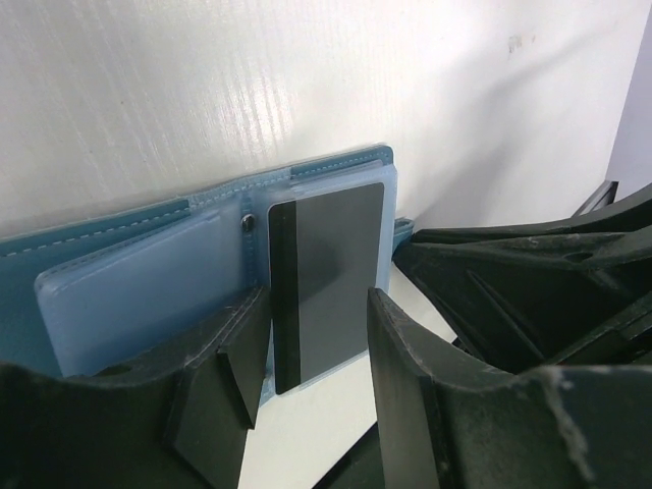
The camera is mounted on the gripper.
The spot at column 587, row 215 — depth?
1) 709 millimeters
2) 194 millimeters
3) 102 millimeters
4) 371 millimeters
2
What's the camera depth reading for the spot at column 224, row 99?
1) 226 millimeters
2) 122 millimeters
2
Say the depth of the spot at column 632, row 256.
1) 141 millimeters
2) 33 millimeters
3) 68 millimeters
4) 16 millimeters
1
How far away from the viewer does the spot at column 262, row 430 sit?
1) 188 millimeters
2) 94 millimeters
1
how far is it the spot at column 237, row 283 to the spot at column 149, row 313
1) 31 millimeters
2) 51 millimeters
1
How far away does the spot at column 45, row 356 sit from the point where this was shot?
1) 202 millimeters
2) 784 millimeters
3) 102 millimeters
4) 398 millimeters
3
